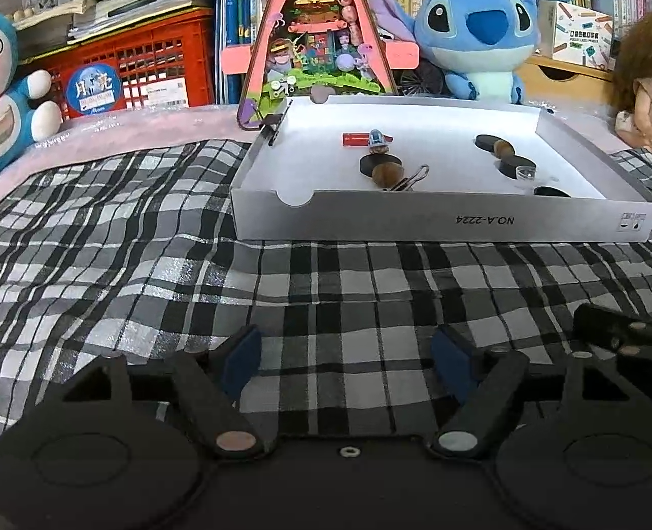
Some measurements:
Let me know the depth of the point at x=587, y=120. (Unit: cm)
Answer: 43.5 cm
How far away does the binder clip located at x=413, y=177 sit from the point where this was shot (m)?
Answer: 0.281 m
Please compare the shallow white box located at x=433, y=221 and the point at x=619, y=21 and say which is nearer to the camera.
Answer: the shallow white box located at x=433, y=221
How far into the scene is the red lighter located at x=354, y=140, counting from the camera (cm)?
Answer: 33.0 cm
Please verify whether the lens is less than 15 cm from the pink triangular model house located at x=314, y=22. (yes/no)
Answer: no
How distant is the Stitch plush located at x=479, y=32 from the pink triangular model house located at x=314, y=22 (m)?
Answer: 0.177 m
